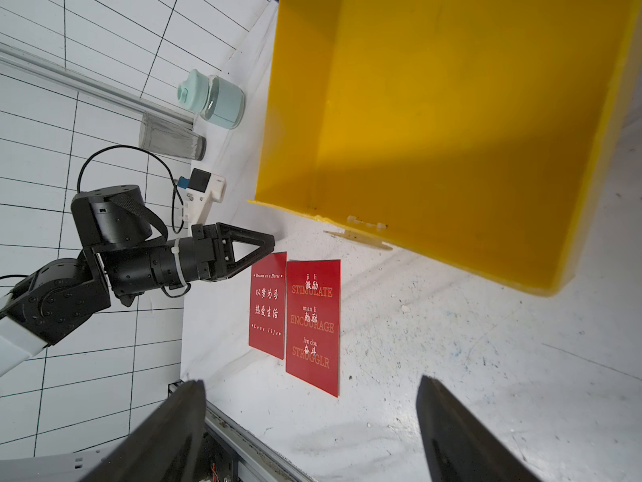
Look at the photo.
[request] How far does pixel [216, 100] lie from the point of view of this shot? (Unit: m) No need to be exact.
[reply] Pixel [216, 100] sits about 0.50 metres away.
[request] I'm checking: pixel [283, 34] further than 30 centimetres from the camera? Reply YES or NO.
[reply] NO
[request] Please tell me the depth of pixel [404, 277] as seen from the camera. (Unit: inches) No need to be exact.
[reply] It's about 10 inches away.
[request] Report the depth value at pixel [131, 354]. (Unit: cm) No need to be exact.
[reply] It's 68 centimetres away.
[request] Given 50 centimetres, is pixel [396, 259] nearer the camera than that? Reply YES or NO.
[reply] YES
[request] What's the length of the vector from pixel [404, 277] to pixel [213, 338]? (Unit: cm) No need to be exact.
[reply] They're about 45 centimetres apart.
